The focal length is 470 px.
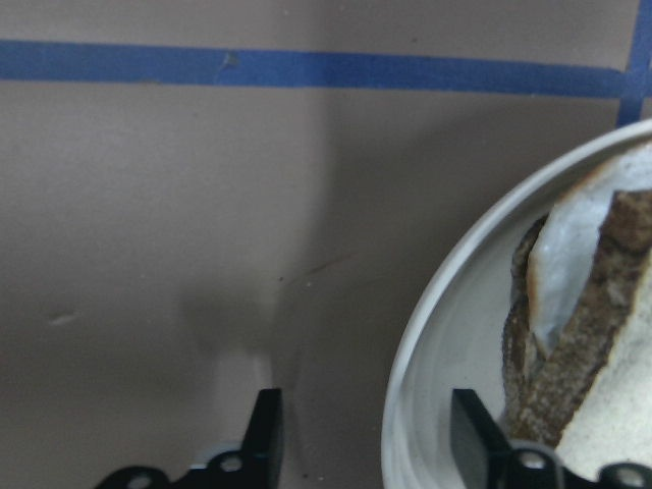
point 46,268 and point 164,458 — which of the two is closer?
point 46,268

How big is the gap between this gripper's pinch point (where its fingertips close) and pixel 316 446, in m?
0.031

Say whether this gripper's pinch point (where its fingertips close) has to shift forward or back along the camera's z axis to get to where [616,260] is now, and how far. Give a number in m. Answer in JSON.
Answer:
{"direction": "back", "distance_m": 0.039}

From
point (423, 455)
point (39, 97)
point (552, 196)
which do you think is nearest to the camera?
point (39, 97)

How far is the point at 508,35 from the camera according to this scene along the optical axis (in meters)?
0.149

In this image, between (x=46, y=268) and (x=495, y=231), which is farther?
(x=495, y=231)

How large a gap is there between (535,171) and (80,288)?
15.3 cm

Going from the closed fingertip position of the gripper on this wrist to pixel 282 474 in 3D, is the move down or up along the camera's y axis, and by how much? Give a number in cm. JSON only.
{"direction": "down", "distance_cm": 2.9}

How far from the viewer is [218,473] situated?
0.107m

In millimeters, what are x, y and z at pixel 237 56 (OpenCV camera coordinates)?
(-26, -54, 133)

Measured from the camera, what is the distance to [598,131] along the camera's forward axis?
0.544 ft

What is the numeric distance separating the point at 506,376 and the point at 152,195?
0.138 meters

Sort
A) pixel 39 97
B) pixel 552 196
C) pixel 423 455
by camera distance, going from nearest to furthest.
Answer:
pixel 39 97 < pixel 552 196 < pixel 423 455

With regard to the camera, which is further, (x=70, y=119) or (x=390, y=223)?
(x=390, y=223)

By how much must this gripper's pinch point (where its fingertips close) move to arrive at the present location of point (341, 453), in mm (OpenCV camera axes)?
(-7, 23, 22)

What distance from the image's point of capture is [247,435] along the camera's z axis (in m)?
0.126

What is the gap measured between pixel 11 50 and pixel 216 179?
0.060m

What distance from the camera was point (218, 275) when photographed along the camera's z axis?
0.150 meters

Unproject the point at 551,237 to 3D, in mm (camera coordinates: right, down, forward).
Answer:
(68, -3, 144)

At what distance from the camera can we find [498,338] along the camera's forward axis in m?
0.172

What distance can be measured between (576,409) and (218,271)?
0.375 ft

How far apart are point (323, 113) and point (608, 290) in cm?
9.3

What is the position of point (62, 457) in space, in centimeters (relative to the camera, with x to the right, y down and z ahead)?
(-8.8, 7.0, 15.7)

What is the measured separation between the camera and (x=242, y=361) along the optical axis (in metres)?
0.161

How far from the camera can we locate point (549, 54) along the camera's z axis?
15.4 centimetres

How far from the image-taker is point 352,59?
140 mm

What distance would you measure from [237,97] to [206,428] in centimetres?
11.2
